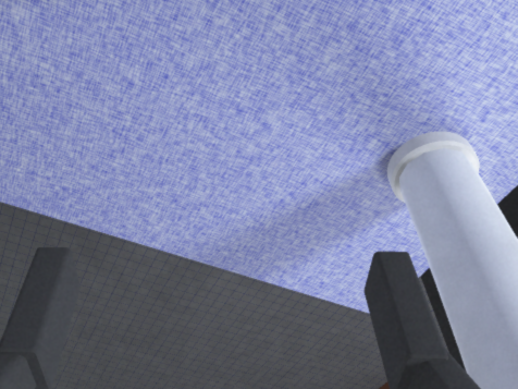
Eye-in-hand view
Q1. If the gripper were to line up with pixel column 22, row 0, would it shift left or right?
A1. left

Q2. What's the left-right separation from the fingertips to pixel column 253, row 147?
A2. 3.3 centimeters to the right

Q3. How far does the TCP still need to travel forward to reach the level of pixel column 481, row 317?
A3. approximately 14.5 centimeters

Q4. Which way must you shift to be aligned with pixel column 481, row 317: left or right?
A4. right

